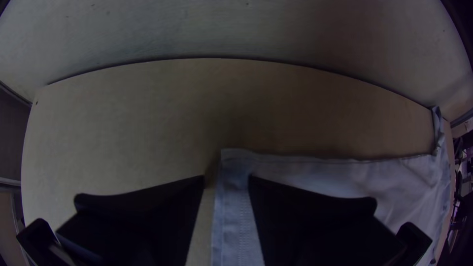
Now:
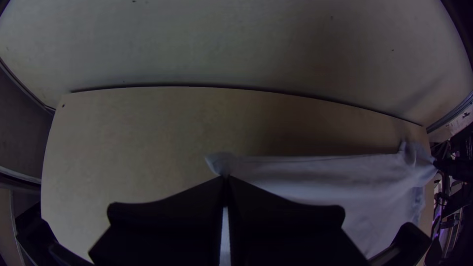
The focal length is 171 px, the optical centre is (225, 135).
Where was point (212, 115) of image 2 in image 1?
[215, 100]
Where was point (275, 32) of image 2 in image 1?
out of view
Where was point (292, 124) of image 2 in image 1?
[340, 115]
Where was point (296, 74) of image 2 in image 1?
[342, 41]
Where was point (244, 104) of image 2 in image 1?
[268, 81]
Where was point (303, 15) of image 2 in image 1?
out of view
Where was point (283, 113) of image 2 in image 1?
[327, 97]
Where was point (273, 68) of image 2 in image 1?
[311, 27]
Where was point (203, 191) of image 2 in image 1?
on the gripper
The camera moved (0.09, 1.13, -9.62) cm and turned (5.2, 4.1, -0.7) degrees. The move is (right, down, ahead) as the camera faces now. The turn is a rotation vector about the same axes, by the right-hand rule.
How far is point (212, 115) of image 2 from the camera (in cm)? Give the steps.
Same point in image 1: (215, 100)
Lens distortion: small
Corrected for the turn = (215, 100) rotated by (-5.2, -4.1, 0.7) degrees = (203, 116)
Shift in x = 203 - 212 = -9 px, too small to triangulate
Depth ≈ 23.4 cm
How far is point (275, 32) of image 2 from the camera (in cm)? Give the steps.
Same point in image 1: out of view, so can't triangulate
Depth ≈ 16.8 cm
